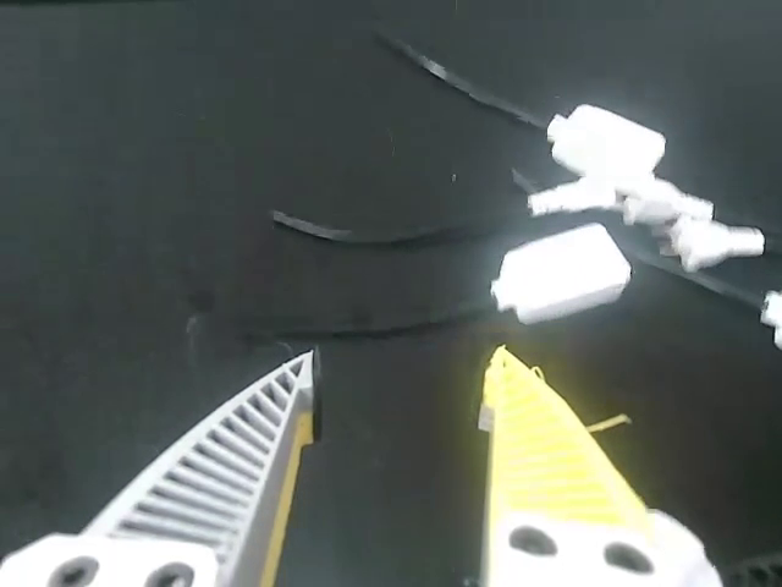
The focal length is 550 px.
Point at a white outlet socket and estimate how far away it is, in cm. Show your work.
Location: (562, 270)
Edge pixels: (492, 295), (623, 256)
Size in the image = sqrt((623 - 492)**2 + (295 - 256)**2) = 137 px
True size ~ 5.7 cm
Distance from the camera = focal length * true size / size in the image = 550 * 5.7 / 137 = 22.9 cm
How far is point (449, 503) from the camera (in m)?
0.205
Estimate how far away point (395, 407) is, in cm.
22.3
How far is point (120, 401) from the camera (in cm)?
21.9
